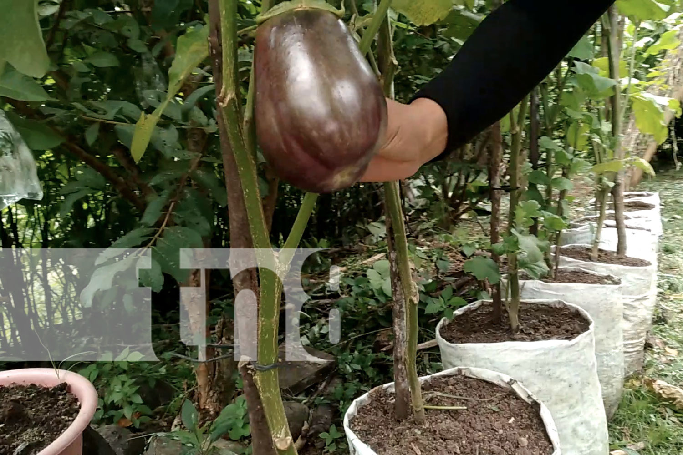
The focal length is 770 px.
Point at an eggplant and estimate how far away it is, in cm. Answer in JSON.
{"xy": [315, 101], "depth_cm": 65.8}
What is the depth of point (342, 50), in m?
0.67
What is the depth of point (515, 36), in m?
0.81
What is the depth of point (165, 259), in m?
0.98
